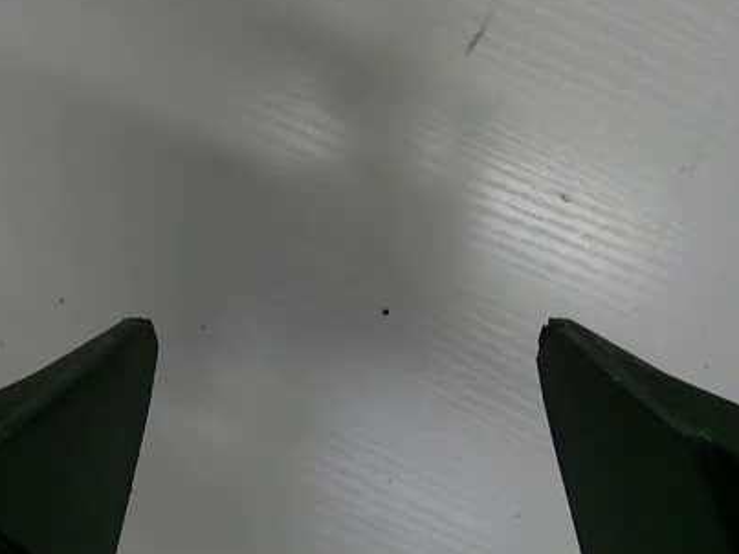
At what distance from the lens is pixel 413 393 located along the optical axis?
24.4 centimetres

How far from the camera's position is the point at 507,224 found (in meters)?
0.23

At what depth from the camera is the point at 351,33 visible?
217 mm

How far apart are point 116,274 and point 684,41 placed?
0.637 feet

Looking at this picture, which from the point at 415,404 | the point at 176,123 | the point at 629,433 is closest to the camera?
the point at 629,433

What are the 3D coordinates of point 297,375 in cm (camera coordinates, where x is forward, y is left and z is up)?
(24.3, 2.4, -3.2)

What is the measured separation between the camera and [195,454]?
9.81 inches

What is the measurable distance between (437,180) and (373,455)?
9.6cm

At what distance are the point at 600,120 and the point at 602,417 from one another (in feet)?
0.44

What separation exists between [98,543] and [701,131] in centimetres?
20.3

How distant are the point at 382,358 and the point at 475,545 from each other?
7.6 centimetres

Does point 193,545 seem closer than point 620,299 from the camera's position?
No

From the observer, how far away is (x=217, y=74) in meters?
0.22

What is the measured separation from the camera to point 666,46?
219mm

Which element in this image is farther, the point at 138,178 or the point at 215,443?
the point at 215,443

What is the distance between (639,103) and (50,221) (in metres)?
0.19

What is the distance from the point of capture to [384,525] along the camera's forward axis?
0.26 m

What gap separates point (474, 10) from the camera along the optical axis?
0.708 feet

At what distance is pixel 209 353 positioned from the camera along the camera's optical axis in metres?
0.24

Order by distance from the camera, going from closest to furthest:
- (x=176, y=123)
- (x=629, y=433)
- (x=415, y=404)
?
(x=629, y=433), (x=176, y=123), (x=415, y=404)

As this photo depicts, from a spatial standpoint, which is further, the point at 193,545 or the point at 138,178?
the point at 193,545

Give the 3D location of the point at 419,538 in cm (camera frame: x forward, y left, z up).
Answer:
(25.7, -1.7, -9.1)

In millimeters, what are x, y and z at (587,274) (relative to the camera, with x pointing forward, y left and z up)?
(235, -71, 1)
